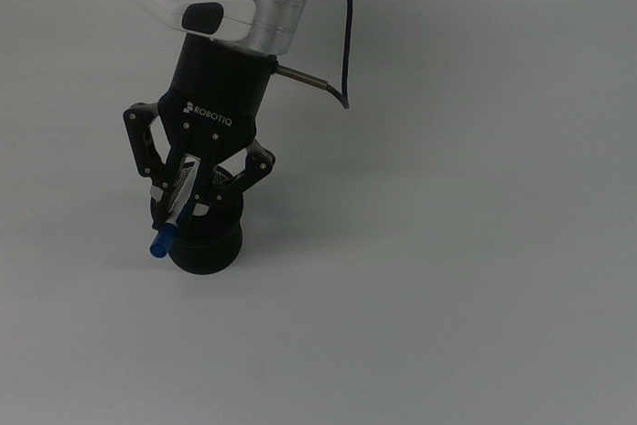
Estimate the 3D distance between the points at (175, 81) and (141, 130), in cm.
5.4
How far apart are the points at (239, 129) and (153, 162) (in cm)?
8.3
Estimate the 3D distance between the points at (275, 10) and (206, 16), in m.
0.055
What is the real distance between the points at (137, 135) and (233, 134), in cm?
8.0
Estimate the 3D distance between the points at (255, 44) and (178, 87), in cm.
7.5
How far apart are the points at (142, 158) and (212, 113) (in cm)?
7.3
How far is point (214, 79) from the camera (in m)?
0.626
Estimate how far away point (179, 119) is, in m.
0.665
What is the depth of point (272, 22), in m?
0.611
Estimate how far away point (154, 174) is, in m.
0.688
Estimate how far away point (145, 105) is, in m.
0.673
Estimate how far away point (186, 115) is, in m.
0.664
